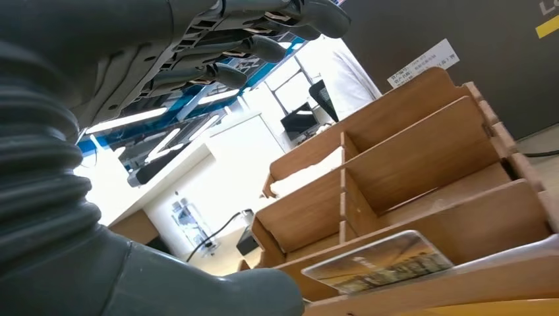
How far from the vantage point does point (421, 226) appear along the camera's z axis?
0.465 ft

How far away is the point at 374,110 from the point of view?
231 mm

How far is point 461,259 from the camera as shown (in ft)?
0.463
